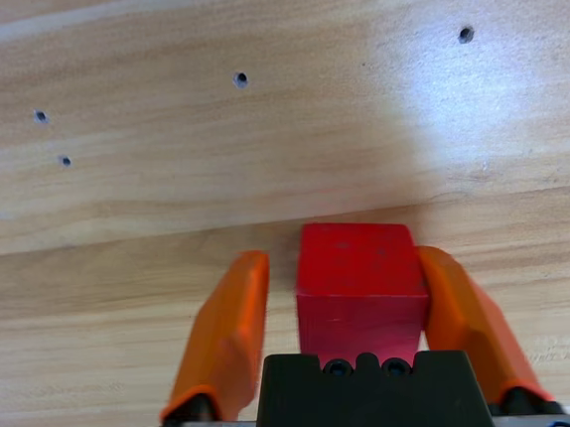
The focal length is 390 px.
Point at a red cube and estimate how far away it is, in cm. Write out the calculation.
Position in the image: (360, 285)
Edge pixels: (296, 294), (428, 294)
Apparent size = 428 - 296 = 132 px
True size: about 3.9 cm
Depth = focal length * true size / apparent size = 390 * 3.9 / 132 = 11.5 cm
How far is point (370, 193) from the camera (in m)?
0.141
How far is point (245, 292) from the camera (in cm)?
11.3
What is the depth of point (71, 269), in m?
0.166
